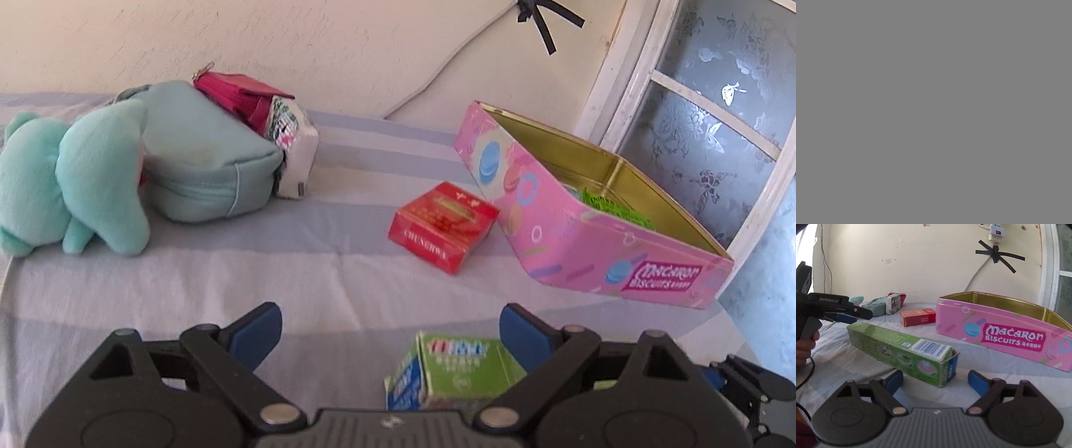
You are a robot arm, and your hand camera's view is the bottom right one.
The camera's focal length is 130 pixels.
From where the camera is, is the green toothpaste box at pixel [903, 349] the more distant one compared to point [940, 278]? no
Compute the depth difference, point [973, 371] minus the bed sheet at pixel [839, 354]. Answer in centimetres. -5.0 cm
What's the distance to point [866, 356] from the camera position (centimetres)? 17.9 cm
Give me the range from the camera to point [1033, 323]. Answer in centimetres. 14.8 cm
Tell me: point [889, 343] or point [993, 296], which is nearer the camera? point [889, 343]
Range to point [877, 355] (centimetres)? 16.8 cm
